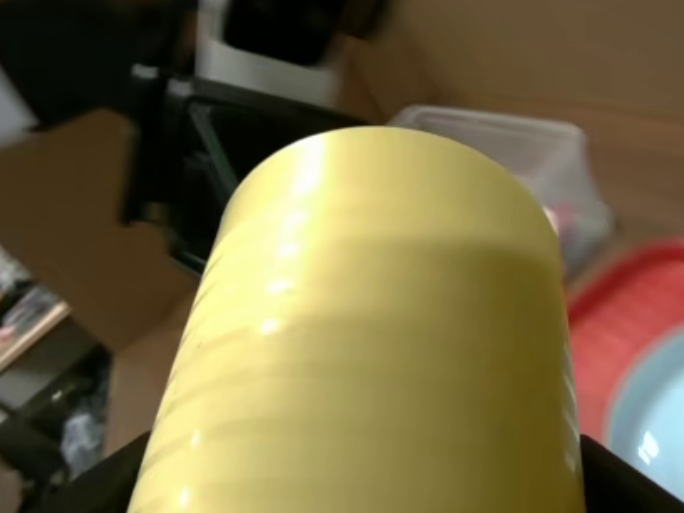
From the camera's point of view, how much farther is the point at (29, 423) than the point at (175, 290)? 50.3 inches
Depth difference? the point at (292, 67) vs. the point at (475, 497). 5.4 inches
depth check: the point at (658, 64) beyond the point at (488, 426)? Yes
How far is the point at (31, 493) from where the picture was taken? 19.2 inches
